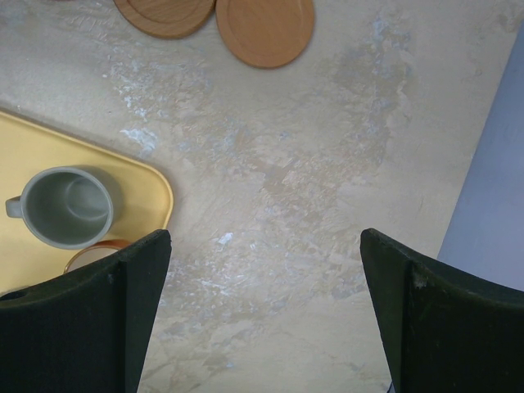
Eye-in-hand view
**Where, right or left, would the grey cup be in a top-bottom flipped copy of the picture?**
left

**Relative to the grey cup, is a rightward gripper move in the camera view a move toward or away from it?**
away from

